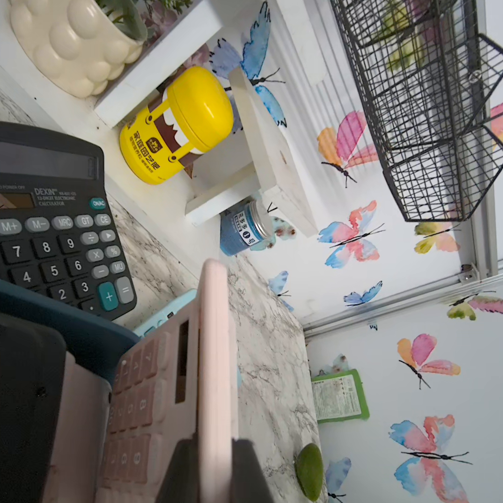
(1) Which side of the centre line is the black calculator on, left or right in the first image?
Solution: left
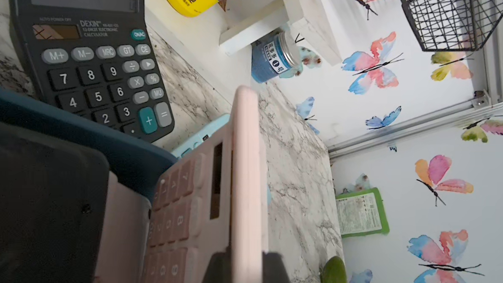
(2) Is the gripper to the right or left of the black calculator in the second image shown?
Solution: right
